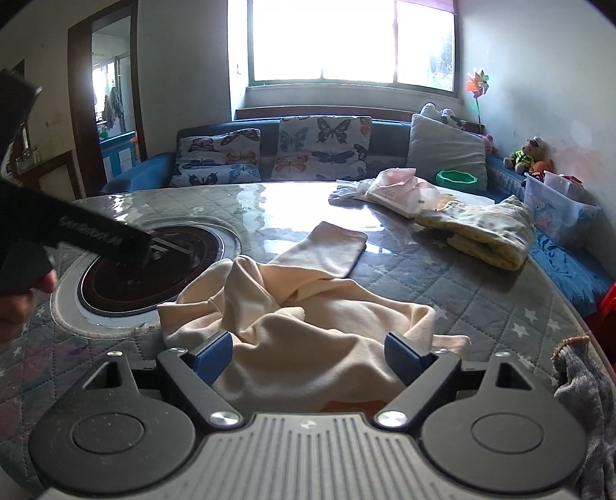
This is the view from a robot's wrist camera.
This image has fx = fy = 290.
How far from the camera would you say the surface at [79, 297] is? 30 centimetres.
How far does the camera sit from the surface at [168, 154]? 176 centimetres.
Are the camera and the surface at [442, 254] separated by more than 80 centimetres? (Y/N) N.
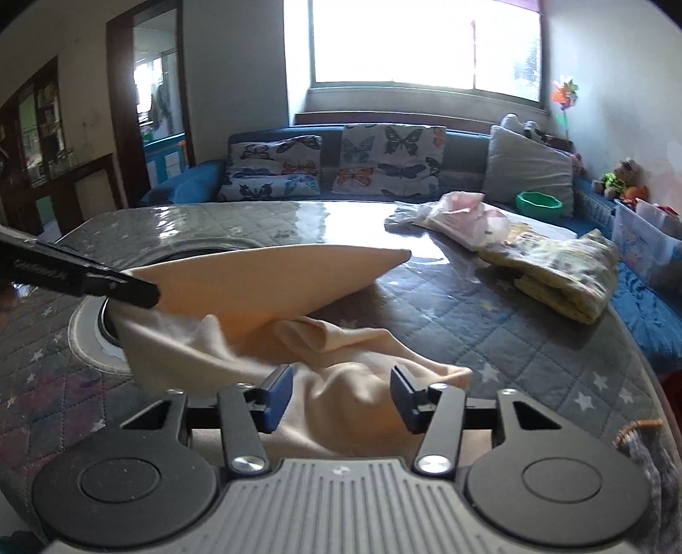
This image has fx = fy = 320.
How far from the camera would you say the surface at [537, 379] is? 24 centimetres.
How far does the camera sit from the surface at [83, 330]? 31 centimetres.
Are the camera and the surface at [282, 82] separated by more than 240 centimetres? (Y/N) N.
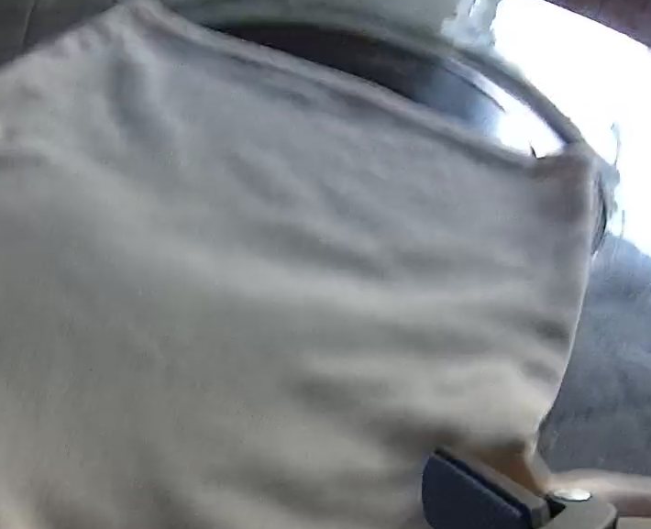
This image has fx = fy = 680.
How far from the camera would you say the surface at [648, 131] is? 41 centimetres.
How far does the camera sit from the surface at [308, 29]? 43 centimetres.
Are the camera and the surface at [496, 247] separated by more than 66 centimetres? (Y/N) N.
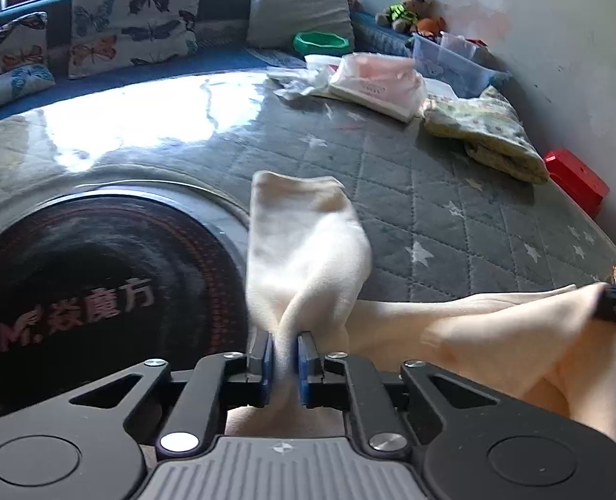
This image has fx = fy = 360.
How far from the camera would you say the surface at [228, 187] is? 29 centimetres.
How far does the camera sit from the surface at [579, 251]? 34 centimetres.
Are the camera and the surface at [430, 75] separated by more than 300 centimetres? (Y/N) N.
